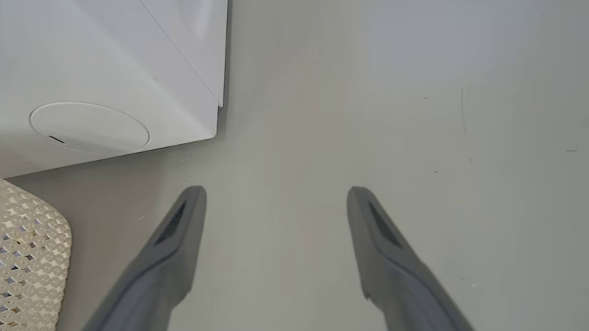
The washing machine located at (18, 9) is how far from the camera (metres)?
0.190 m
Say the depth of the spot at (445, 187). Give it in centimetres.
30.2 cm
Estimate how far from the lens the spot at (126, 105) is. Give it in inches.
11.6 in
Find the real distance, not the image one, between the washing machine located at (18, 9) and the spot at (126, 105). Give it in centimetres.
11.5 cm
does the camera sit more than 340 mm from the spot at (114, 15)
no
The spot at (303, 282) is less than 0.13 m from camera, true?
no
